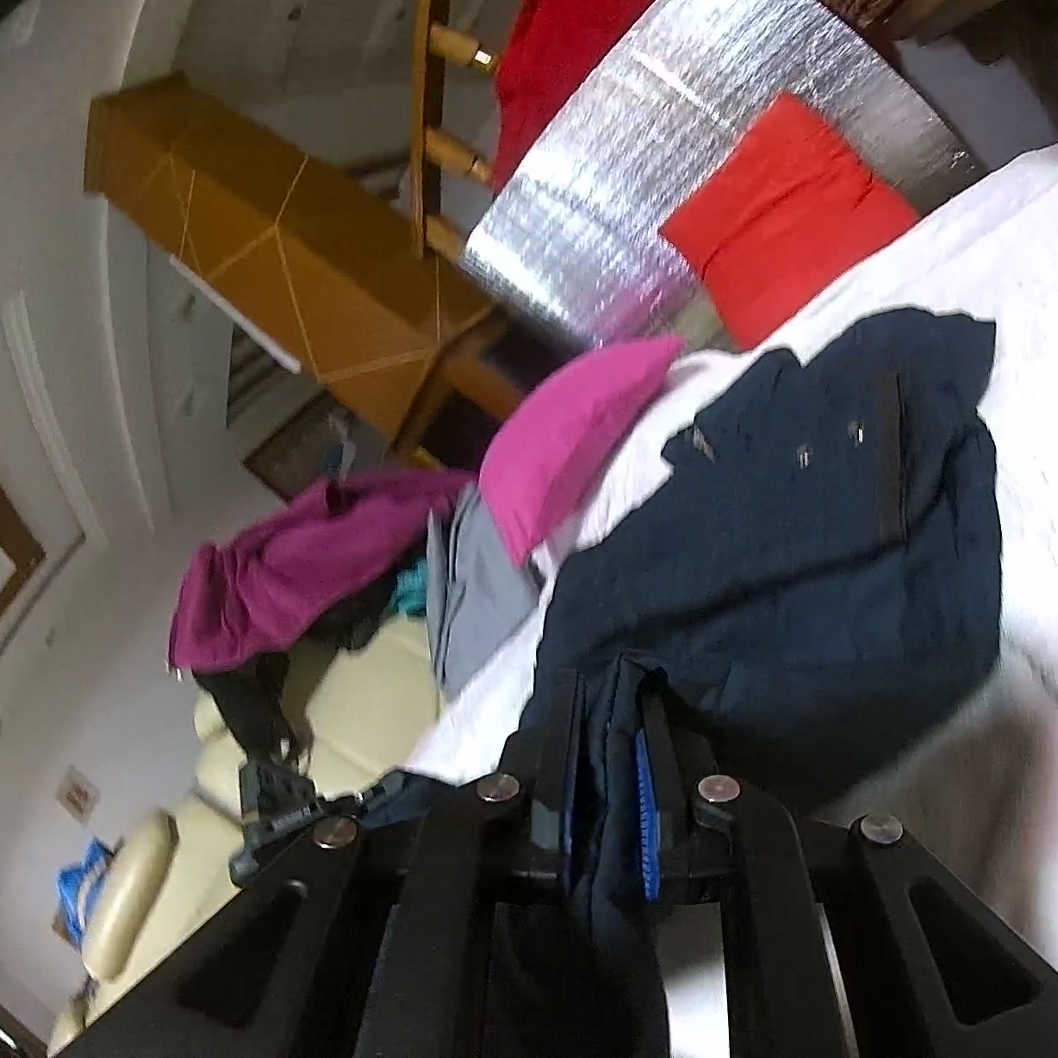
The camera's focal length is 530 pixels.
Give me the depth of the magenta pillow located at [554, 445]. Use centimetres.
73.7
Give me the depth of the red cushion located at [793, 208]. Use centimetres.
66.8
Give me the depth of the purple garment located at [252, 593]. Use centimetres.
84.4
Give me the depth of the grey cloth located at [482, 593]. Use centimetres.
89.8
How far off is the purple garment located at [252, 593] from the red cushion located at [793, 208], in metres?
1.160
